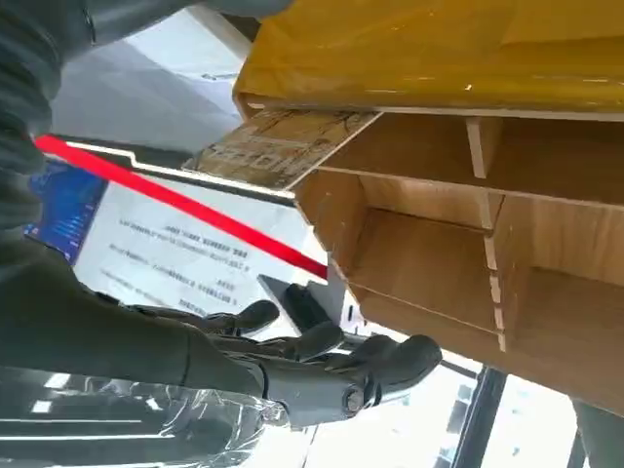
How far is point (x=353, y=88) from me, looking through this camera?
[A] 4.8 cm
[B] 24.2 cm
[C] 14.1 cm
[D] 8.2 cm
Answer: [C]
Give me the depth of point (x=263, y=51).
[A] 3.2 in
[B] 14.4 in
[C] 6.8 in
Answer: [C]
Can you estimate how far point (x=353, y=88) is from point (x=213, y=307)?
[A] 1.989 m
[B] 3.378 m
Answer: [B]
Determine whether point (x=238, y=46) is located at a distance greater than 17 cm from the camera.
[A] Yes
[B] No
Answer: [A]
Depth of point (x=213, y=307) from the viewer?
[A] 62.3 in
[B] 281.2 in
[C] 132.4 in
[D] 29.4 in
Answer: [C]
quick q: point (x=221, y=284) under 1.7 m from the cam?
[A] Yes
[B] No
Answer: [B]
